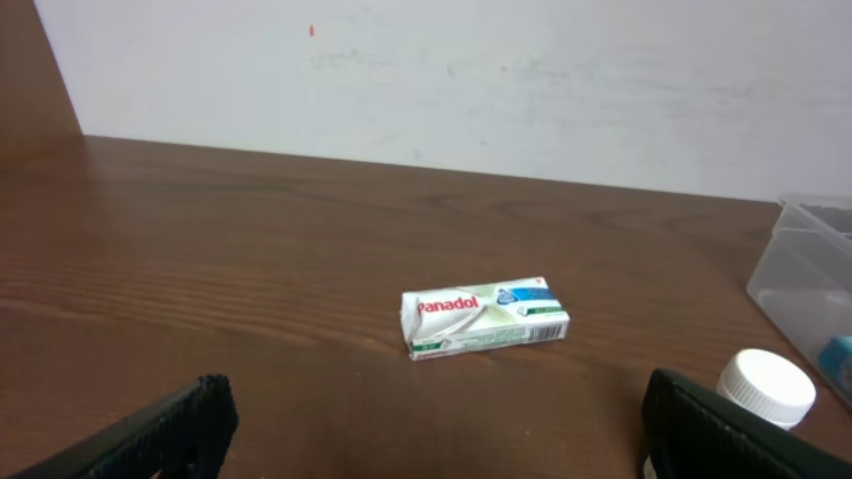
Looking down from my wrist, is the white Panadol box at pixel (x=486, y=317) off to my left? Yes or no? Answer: No
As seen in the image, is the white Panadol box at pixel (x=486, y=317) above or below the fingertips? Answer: Above
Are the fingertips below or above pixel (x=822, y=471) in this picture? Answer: Above
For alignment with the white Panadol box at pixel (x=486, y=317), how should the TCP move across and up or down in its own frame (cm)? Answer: 4 centimetres to the right, then 12 centimetres down
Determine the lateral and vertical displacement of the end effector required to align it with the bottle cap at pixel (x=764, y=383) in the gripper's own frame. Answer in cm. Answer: 14 centimetres to the right, then 6 centimetres down
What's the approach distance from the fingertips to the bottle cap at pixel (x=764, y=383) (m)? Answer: 0.06 metres
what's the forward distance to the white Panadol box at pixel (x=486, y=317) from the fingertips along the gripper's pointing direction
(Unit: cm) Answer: 19 centimetres
